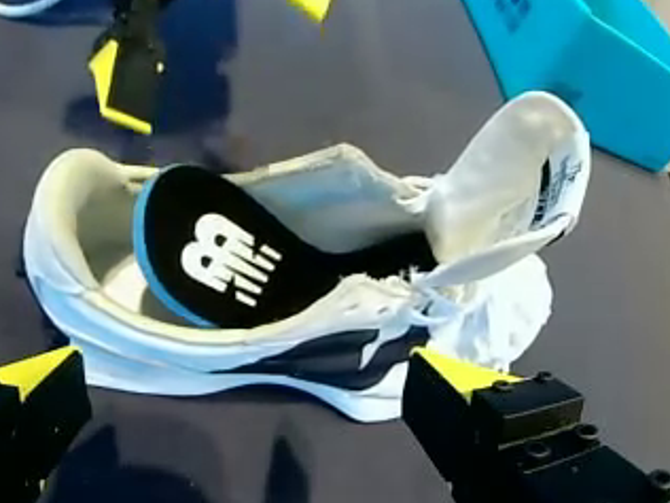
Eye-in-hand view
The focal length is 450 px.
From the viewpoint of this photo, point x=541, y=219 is 13.8 centimeters away.
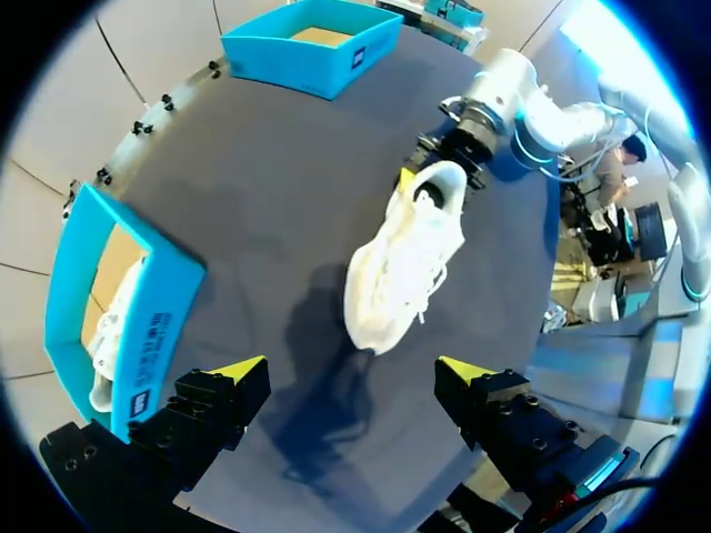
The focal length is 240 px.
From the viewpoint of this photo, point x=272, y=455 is 29.5 centimeters away.
